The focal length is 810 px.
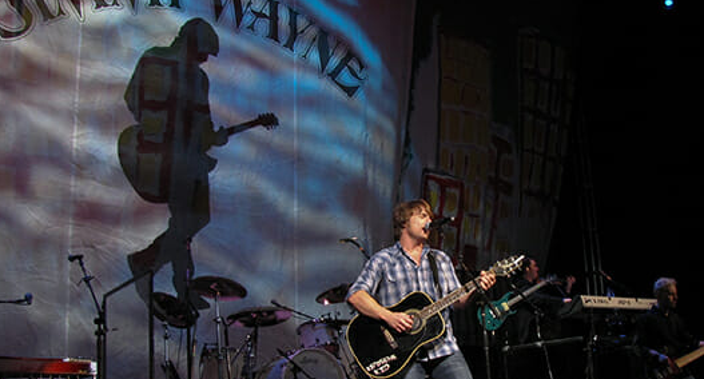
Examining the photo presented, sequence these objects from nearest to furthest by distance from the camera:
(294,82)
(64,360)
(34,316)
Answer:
(64,360)
(34,316)
(294,82)

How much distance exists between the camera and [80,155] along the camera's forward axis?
24.3ft

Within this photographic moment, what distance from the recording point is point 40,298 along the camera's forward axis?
23.0 feet

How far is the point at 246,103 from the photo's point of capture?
8334 millimetres

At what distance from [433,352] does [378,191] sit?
481cm

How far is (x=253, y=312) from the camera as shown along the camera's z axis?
23.7ft

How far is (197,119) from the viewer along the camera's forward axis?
8.04 m

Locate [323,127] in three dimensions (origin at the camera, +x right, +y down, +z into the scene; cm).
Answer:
(-30, -67, 875)

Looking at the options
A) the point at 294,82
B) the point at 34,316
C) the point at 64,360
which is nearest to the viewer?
the point at 64,360

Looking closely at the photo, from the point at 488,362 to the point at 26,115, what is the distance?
472cm

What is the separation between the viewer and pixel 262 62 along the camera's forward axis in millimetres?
8530

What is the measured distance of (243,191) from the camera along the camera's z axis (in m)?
8.12

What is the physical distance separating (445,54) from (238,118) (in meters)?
2.94

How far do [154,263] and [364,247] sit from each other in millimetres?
2281

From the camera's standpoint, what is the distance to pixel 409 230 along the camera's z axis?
455cm

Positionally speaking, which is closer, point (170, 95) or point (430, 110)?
point (170, 95)

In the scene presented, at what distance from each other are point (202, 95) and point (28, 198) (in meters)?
1.94

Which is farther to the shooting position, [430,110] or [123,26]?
[430,110]

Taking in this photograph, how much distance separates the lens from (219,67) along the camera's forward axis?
8.26 meters

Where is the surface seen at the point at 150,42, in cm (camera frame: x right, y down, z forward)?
(-198, -145, 795)

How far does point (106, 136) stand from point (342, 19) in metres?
3.05

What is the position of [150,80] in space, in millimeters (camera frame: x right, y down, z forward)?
(-1955, -1056, 7870)

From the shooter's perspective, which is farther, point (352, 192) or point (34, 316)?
point (352, 192)
